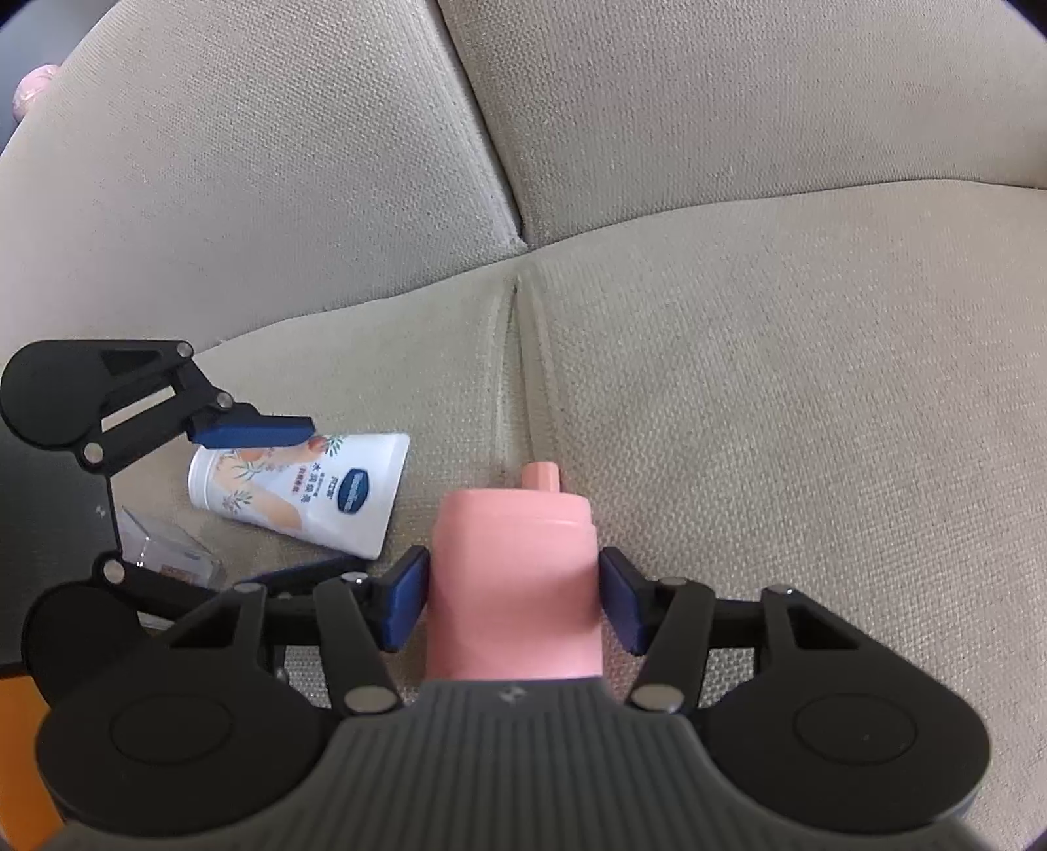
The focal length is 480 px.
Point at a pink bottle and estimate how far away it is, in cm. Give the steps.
Pixel: (517, 582)
Edge pixels: (431, 573), (597, 570)
Span in pixels = √((597 - 431)² + (573 - 570)²) = 166 px
Physical span ≈ 4.5 cm
Distance from the camera = focal length · physical span / span in pixels = 480 · 4.5 / 166 = 13.0 cm
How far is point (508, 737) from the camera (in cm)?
4.9
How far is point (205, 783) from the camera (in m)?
0.036
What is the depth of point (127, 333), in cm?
30.2
